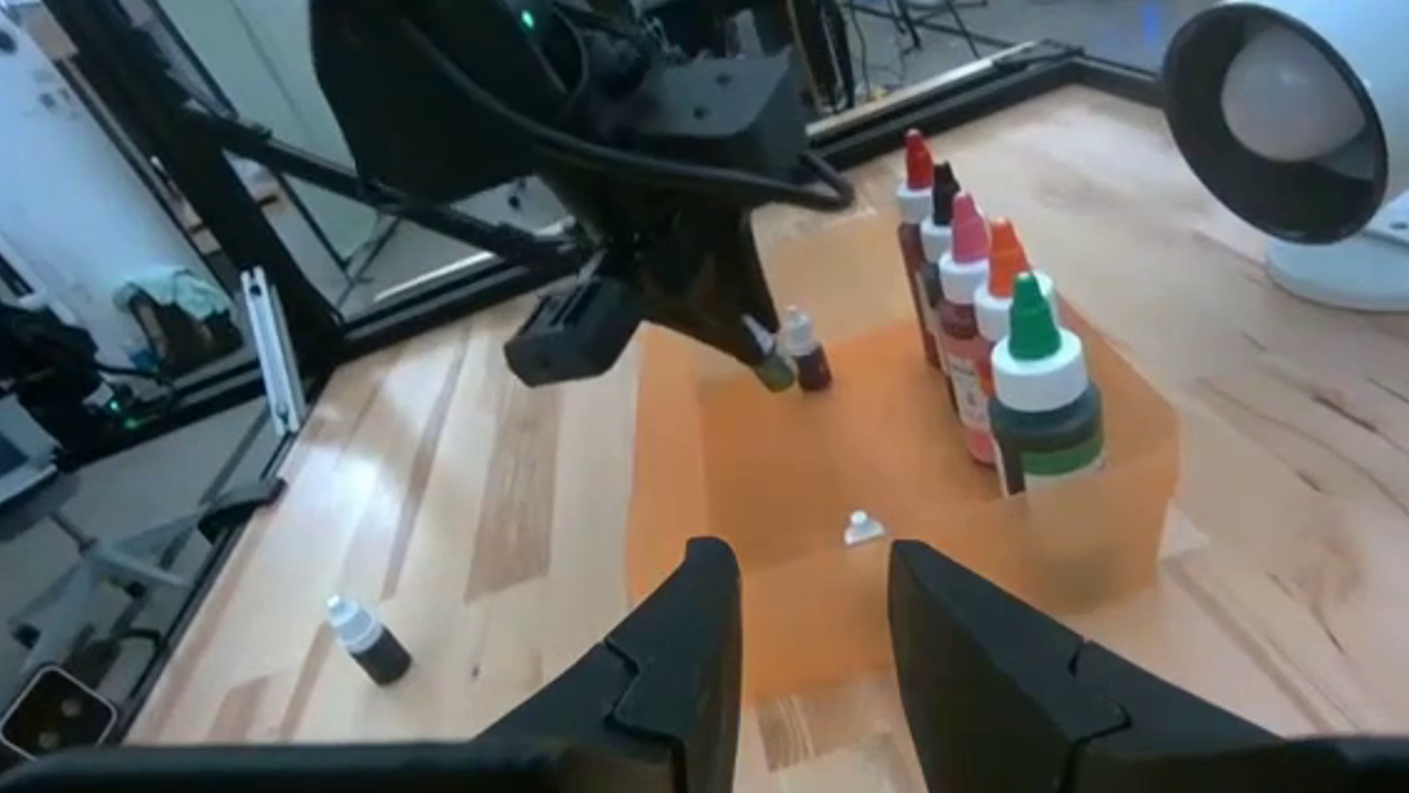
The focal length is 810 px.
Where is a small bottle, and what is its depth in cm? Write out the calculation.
Pixel: (369, 640)
Edges: (330, 598), (401, 678)
Span in pixels = √((401 - 330)² + (678 - 598)²) = 107 px
Actual span ≈ 4.9 cm
Distance from the camera = focal length · actual span / span in pixels = 810 · 4.9 / 107 = 37.1 cm
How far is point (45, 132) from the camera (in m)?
3.32
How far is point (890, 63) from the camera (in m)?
3.70
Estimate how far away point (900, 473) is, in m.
0.37
